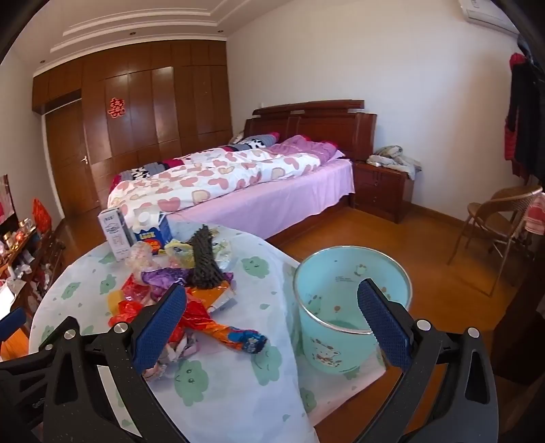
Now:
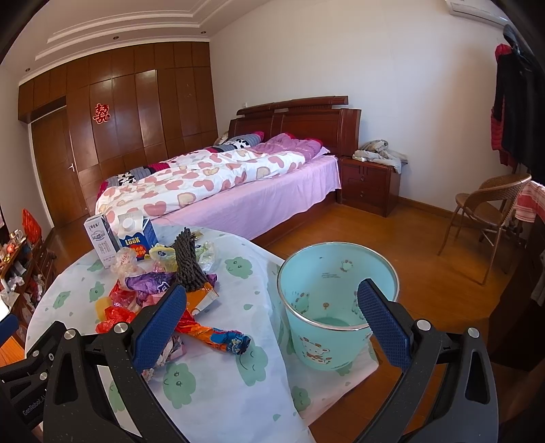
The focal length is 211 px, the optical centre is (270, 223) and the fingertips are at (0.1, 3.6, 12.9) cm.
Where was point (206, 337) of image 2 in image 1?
[222, 335]
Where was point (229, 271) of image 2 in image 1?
[246, 270]
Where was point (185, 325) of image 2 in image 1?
[200, 322]
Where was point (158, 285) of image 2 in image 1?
[174, 281]
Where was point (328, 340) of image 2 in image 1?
[339, 343]
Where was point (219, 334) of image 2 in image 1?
[237, 332]
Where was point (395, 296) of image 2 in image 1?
[408, 303]
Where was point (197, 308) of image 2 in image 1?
[212, 306]
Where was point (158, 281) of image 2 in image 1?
[174, 277]
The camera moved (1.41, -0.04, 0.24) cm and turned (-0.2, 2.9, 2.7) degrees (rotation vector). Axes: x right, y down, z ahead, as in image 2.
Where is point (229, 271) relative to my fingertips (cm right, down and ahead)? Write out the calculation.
Same point in image 1: (246, 270)
Lens distortion: small
With the camera's turn undone = (246, 270) rotated by (0.2, -2.9, -2.7) degrees = (237, 271)
Disparity in x = 237 - 229 = 8 px, too small to triangulate
Estimated depth ≈ 36.0 cm
Right of the camera ≈ -7.1 cm
Down from the camera ≈ 8.5 cm
Offset = (right, down, depth) - fingertips = (-7.1, 8.5, 36.0) - (0.1, 3.6, 12.9) = (-7.2, 4.9, 23.1) cm
Between the fingers? no
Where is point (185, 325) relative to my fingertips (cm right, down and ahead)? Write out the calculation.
Same point in image 1: (200, 322)
Lens distortion: too large to triangulate
Estimated depth ≈ 24.0 cm
Right of the camera ≈ -11.2 cm
Down from the camera ≈ 13.5 cm
Offset = (right, down, depth) - fingertips = (-11.2, 13.5, 24.0) - (0.1, 3.6, 12.9) = (-11.3, 9.9, 11.1) cm
Between the fingers? no
